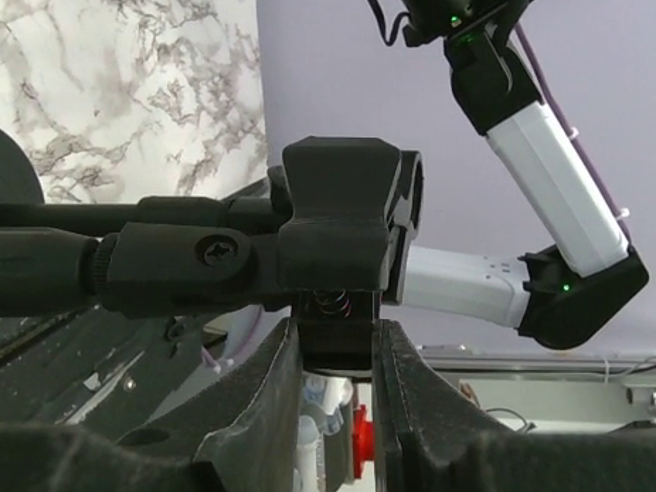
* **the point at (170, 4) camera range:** 0.534 m
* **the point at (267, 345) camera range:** 0.118 m
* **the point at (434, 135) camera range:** 0.824 m
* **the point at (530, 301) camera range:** 0.524 m
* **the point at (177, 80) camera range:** 0.548 m
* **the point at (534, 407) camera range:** 0.886 m
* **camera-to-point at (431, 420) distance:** 0.076 m
